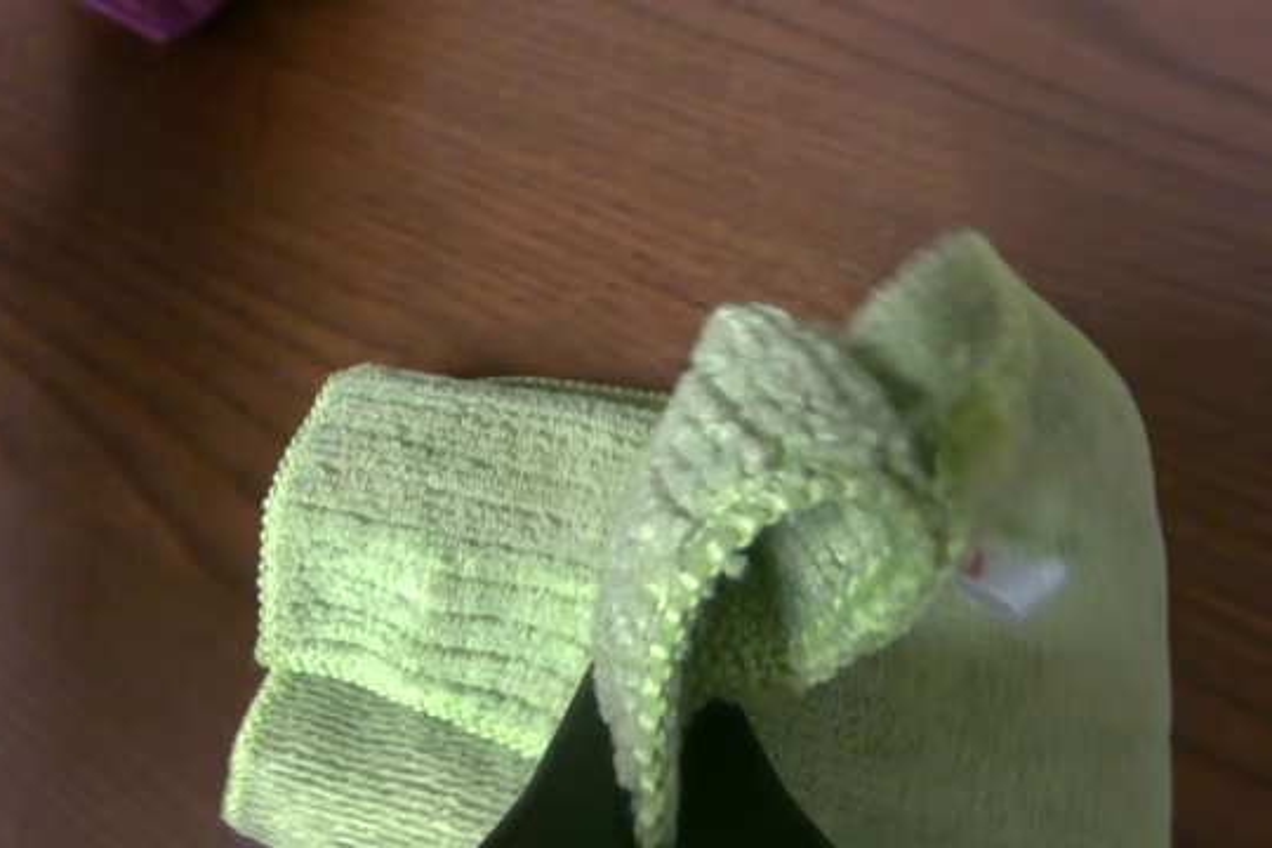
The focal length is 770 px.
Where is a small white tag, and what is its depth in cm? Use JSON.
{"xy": [1009, 585], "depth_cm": 13.6}
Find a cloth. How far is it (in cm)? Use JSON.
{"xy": [705, 540], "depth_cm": 6.9}
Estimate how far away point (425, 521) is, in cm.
15.0
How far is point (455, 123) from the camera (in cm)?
22.4
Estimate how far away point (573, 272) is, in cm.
20.2
